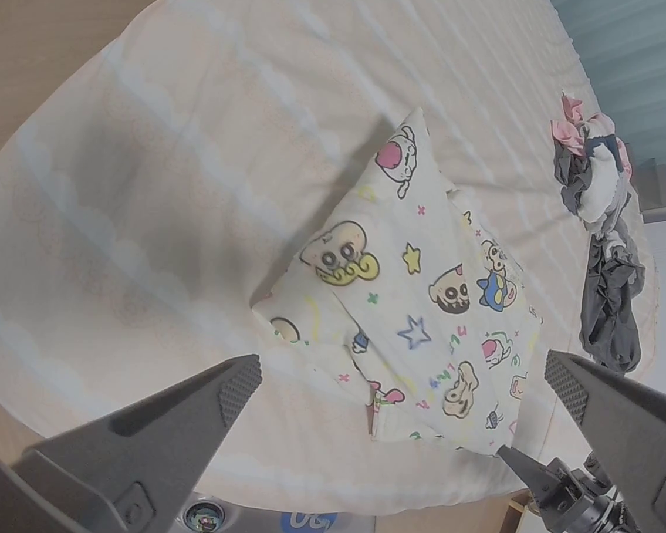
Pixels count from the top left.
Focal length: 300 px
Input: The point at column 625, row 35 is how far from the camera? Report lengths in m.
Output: About 0.685 metres
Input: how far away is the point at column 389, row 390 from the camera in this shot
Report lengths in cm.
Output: About 21.8 centimetres
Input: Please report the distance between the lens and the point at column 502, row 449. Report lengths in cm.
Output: About 26.5 centimetres
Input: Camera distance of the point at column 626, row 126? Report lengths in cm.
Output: About 108.1 centimetres
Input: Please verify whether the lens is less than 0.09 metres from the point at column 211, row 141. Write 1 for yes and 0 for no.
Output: 0
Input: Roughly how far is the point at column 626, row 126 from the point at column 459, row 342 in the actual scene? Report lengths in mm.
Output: About 1929 millimetres
